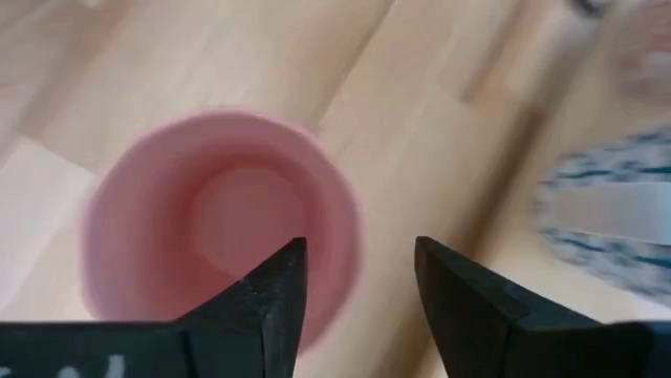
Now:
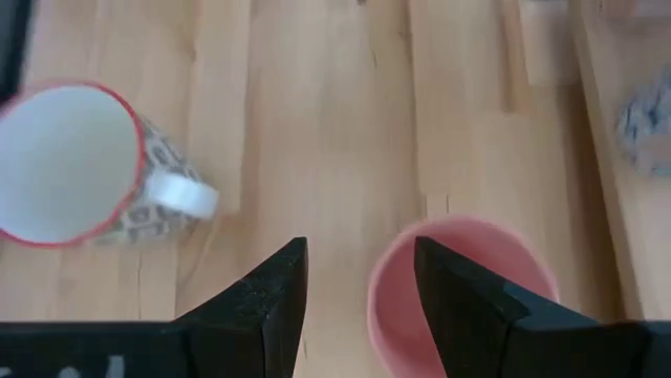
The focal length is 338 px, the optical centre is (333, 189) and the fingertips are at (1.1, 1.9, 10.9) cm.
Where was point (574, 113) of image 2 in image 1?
[519, 142]
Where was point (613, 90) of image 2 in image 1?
[569, 137]
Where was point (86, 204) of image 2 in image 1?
out of view
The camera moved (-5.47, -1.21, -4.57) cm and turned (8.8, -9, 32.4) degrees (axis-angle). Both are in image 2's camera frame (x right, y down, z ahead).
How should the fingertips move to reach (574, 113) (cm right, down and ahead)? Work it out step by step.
In image 1: (519, 142)
Lens distortion: small
With the camera's turn undone = (519, 142) rotated by (-8.8, 9, -32.4) degrees = (539, 77)
Disparity in y = 77 - 113 = -36 px
Pixels from centre = 77 - 189 = -112 px
Depth = (focal length × move down - pixels from centre × move ahead) / disparity = (338 × (-1.21) - (-112) × (-4.57)) / (-36) = (-408.98 - 511.84) / (-36) = -920.82 / (-36) = 25.6 cm
Right of the camera ≈ 18.4 cm
Down from the camera ≈ -5.8 cm
From the fingertips = (right, down, depth) - fingertips = (18.4, -5.8, 25.6) - (1.1, 1.9, 10.9) = (17.3, -7.7, 14.7) cm
Between the fingers? no
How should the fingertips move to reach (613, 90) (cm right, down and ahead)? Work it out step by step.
In image 1: (569, 137)
Lens distortion: small
With the camera's turn undone = (569, 137) rotated by (-8.8, 9, -32.4) degrees = (584, 42)
Disparity in y = 42 - 90 = -48 px
Pixels from centre = 42 - 189 = -147 px
Depth = (focal length × move down - pixels from centre × move ahead) / disparity = (338 × (-1.21) - (-147) × (-4.57)) / (-48) = (-408.98 - 671.79) / (-48) = -1080.77 / (-48) = 22.5 cm
Right of the camera ≈ 18.9 cm
Down from the camera ≈ -6.6 cm
From the fingertips = (right, down, depth) - fingertips = (18.9, -6.6, 22.5) - (1.1, 1.9, 10.9) = (17.8, -8.5, 11.6) cm
Between the fingers? no
